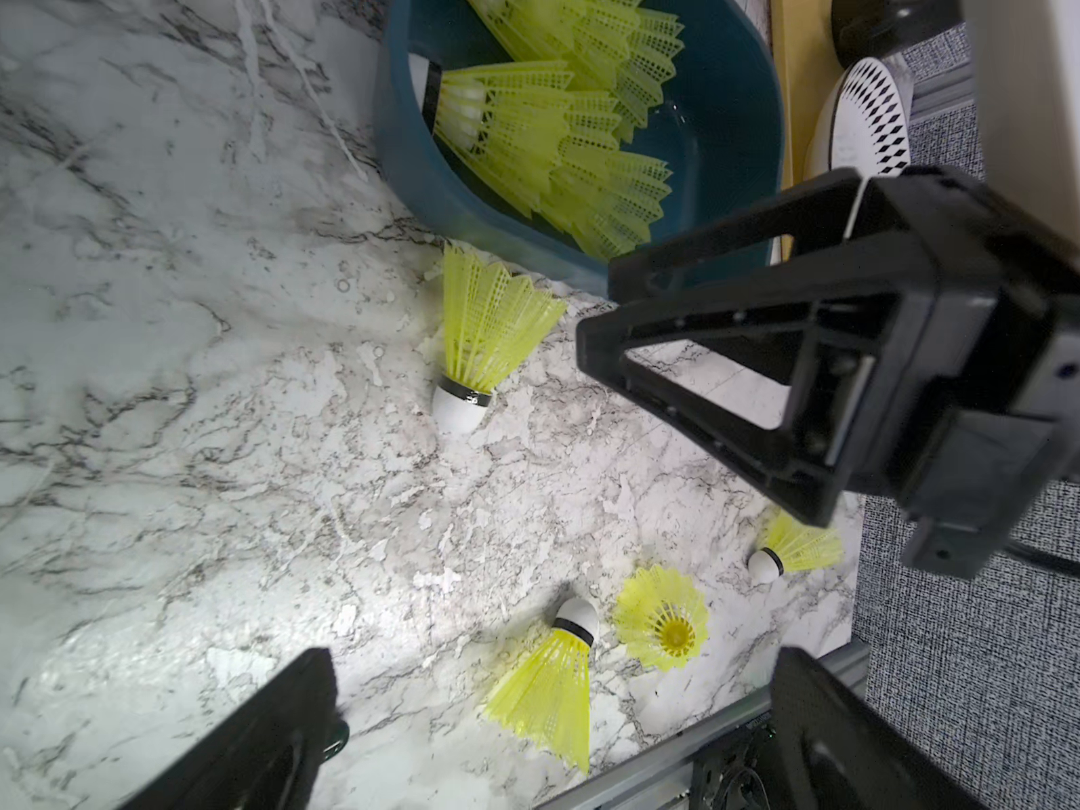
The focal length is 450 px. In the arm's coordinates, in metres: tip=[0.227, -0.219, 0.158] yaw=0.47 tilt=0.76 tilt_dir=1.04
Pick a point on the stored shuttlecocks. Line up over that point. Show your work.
Stored shuttlecocks: pixel (551, 137)
Spot straight below the gripper: (347, 506)
Gap right in the image ≈ 0.081 m
Gap up in the image ≈ 0.156 m
Image right, in the arm's axes = (cos(yaw), sin(yaw)) = (cos(0.47), sin(0.47)) = (0.892, 0.453)
Image up, in the arm's axes = (-sin(yaw), cos(yaw)) = (-0.453, 0.892)
Move = gap right * image right + gap up * image up = 0.081 * (0.892, 0.453) + 0.156 * (-0.453, 0.892) = (0.002, 0.176) m
Target = tip + move = (0.227, -0.219) + (0.002, 0.176) = (0.229, -0.043) m
Distance to move = sqrt(0.002^2 + 0.176^2) = 0.176 m
Lined up already (within 0.02 m)? 0.176 >= 0.02, so no
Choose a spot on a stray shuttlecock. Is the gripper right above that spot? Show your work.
Stray shuttlecock: pixel (486, 334)
Spot straight below the gripper: (347, 506)
Gap right in the image ≈ 0.050 m
Gap up in the image ≈ 0.072 m
Image right, in the arm's axes = (cos(yaw), sin(yaw)) = (cos(0.47), sin(0.47)) = (0.892, 0.453)
Image up, in the arm's axes = (-sin(yaw), cos(yaw)) = (-0.453, 0.892)
Move = gap right * image right + gap up * image up = 0.050 * (0.892, 0.453) + 0.072 * (-0.453, 0.892) = (0.012, 0.087) m
Target = tip + move = (0.227, -0.219) + (0.012, 0.087) = (0.239, -0.132) m
Distance to move = sqrt(0.012^2 + 0.087^2) = 0.088 m
Lined up (within 0.02 m)? 0.088 >= 0.02, so no
